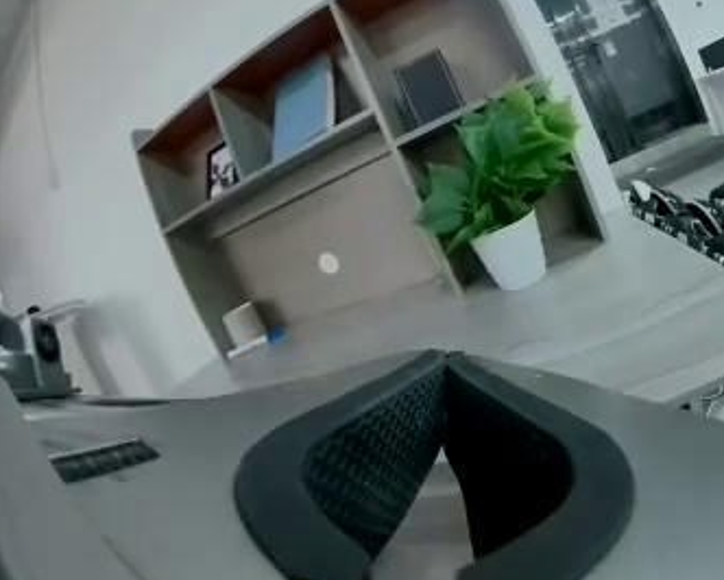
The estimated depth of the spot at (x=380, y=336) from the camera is 54cm.
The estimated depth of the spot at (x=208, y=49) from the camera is 70cm.
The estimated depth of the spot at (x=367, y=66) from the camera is 47cm.
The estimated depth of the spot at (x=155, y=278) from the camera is 112cm.
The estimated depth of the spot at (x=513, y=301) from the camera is 42cm.
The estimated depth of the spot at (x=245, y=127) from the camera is 64cm.
